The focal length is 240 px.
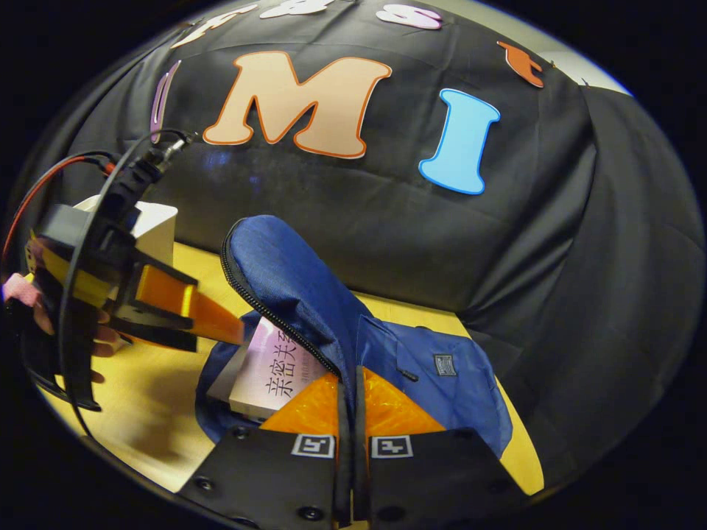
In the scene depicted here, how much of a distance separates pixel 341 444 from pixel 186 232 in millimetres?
698

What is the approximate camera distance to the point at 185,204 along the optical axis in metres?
0.503

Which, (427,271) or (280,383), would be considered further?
(427,271)

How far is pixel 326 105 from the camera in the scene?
1.280 ft

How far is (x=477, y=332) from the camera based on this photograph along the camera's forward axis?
65.9 cm

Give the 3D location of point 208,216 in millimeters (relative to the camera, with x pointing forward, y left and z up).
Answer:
(519, 379, 147)

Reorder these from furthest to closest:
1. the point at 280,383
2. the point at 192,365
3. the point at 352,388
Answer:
the point at 192,365, the point at 280,383, the point at 352,388

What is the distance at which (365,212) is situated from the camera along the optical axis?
0.510 meters

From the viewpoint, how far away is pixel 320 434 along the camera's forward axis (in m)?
0.068

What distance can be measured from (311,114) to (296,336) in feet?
1.649

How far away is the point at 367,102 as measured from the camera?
0.390m

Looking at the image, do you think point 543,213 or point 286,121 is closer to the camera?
point 286,121

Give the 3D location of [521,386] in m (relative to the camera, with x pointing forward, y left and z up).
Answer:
(0.605, -0.633, -0.514)

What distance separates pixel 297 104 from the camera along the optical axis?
0.383m

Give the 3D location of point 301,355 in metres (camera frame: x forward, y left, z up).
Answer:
(0.191, 0.046, -0.090)

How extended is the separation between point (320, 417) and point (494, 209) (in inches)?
23.32

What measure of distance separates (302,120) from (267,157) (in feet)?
0.398

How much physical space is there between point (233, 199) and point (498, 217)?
65.7cm

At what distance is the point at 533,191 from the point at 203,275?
0.846 meters

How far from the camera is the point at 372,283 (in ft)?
1.933

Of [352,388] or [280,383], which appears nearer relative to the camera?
[352,388]

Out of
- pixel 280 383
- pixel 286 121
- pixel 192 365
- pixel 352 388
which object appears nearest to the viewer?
pixel 352 388

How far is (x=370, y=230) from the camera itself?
0.527 m
